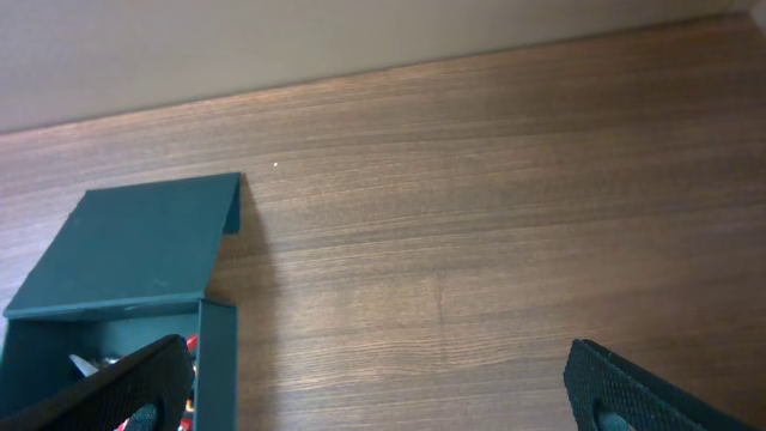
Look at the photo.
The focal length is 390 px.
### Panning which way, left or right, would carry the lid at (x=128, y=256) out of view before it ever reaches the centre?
Right

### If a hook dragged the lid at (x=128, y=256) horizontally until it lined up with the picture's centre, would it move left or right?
Right

